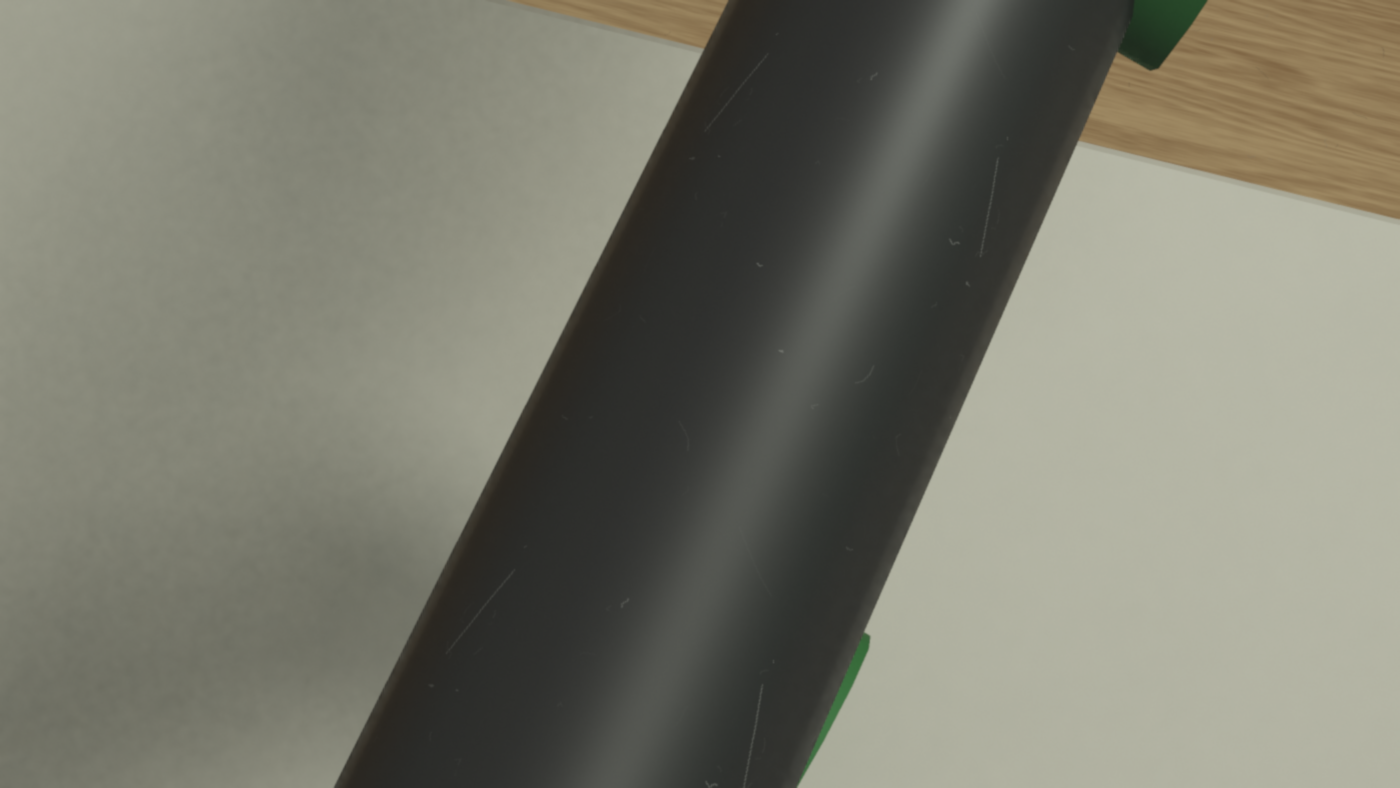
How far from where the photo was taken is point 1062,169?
30.3 cm

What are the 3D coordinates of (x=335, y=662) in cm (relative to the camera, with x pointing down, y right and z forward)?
(7.2, -9.8, 69.0)

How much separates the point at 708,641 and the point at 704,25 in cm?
123.7

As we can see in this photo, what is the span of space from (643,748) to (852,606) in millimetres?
31

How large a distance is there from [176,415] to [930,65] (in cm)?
44.7

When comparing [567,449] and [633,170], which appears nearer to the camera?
[567,449]

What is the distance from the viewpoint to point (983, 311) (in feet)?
0.943

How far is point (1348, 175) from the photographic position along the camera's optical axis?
1477mm

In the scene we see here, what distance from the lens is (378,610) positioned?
2.270 ft

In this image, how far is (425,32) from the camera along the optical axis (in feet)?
2.324

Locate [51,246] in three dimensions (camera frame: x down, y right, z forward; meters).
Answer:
(-0.040, -0.176, 0.700)

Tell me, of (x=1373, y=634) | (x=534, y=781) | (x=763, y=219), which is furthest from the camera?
(x=1373, y=634)

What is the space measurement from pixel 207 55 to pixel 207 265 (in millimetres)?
58

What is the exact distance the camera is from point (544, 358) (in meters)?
0.700

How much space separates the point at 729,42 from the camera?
0.963ft

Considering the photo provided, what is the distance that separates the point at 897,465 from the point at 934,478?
424 mm

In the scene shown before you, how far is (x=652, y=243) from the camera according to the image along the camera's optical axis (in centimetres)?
28.1

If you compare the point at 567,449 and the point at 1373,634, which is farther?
the point at 1373,634

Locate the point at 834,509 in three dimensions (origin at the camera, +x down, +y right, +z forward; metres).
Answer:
(0.012, 0.014, 0.270)

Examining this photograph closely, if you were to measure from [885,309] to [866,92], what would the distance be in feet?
0.081

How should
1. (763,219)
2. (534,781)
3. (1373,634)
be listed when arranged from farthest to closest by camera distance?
(1373,634), (763,219), (534,781)

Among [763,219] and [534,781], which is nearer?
[534,781]

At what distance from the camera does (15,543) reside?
0.691m
